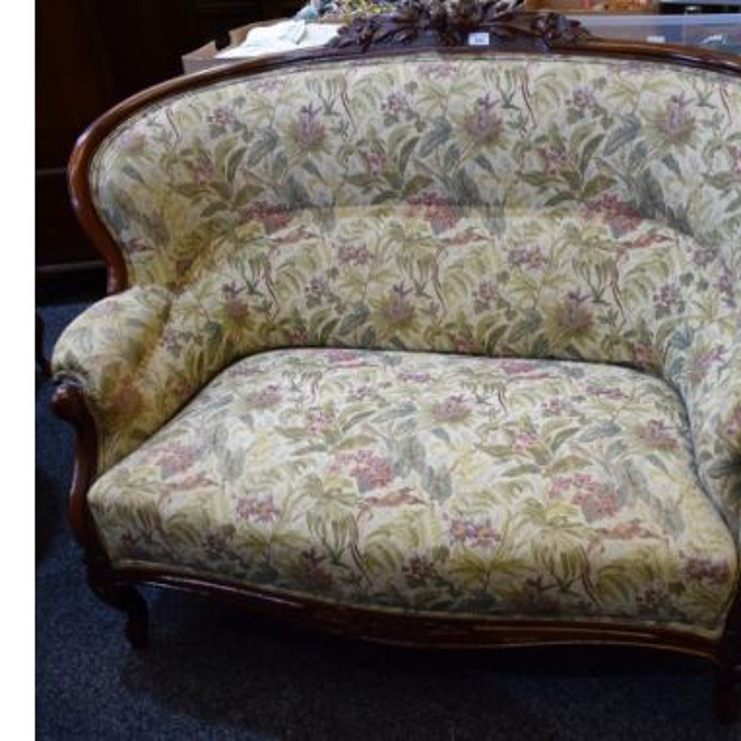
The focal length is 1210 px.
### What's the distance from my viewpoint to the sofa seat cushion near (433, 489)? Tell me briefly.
Looks like 1.96 m.

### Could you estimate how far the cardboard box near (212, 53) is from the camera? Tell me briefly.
2.69 m.

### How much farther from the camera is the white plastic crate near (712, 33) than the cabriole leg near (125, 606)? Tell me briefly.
0.66 m.

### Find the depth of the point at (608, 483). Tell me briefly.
The depth is 1.94 m.

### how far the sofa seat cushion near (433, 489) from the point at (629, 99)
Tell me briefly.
Looks like 0.77 m.

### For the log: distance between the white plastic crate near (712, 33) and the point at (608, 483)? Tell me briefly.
I get 1.35 m.

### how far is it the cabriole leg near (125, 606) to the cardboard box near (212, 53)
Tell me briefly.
My estimate is 1.25 m.

